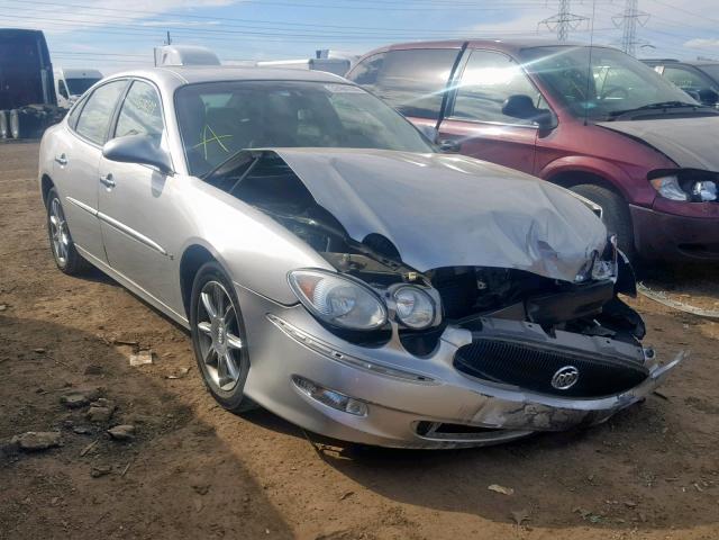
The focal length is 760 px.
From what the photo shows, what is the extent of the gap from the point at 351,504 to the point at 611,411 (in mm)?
1189

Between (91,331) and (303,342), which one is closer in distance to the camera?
(303,342)

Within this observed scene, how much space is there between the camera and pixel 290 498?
285 cm

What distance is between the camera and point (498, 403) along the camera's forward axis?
113 inches

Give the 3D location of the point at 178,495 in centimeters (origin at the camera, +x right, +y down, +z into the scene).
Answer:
(-69, 85, 288)

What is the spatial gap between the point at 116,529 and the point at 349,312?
112cm

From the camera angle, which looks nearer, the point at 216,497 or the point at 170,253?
the point at 216,497

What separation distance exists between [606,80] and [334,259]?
14.1ft

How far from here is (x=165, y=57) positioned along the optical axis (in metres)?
20.0

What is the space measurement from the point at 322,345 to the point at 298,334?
5.0 inches

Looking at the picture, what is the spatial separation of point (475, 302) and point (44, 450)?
1.90 m

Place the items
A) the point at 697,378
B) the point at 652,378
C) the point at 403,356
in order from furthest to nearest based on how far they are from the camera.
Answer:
the point at 697,378
the point at 652,378
the point at 403,356

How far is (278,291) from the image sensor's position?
3000 mm

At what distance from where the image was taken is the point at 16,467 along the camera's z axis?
304 cm

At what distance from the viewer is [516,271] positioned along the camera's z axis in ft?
10.6

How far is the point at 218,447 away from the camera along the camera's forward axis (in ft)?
10.6

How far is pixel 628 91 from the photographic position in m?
6.39

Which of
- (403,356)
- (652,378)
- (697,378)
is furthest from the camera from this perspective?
(697,378)

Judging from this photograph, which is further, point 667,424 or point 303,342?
point 667,424

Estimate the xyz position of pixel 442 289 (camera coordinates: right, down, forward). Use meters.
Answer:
(0.33, 0.08, 3.08)

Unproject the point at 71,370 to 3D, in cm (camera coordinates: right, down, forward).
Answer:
(-152, 53, 402)

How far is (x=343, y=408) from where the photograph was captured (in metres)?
2.87

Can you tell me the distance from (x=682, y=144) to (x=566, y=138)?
32.4 inches
